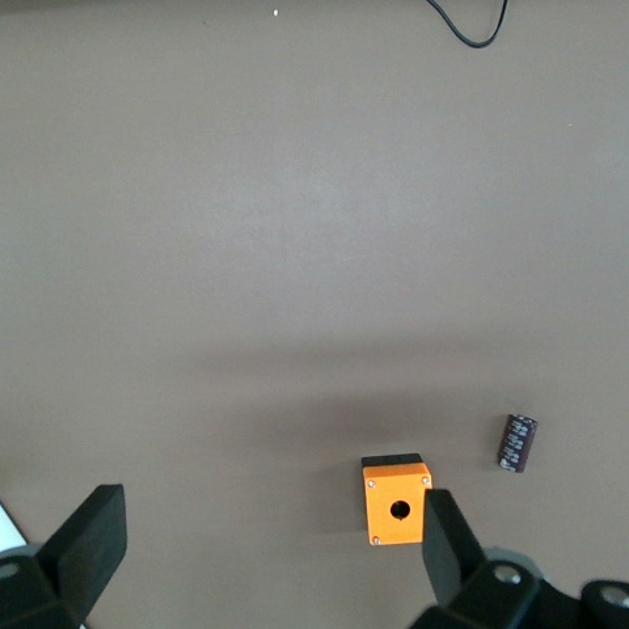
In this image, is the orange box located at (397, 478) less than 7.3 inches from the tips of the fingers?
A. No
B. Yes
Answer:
A
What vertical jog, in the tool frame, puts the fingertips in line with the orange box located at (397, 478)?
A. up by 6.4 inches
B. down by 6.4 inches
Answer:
B
